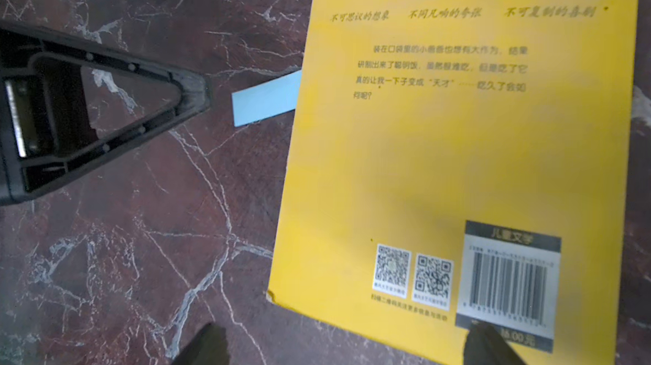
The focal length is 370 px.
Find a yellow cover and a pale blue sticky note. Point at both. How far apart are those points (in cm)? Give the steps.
Yellow cover: at (454, 208), depth: about 15.3 cm
Pale blue sticky note: at (266, 100), depth: about 22.4 cm
Offset in the image plane: about 10.3 cm
Depth offset = 22.4 - 15.3 = 7.1 cm
Total distance = sqrt(offset in the image plane^2 + depth offset^2) = sqrt(10.3^2 + 7.1^2) = 12.5 cm
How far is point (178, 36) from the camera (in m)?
0.267
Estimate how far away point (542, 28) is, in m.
0.150
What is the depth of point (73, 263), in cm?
28.0
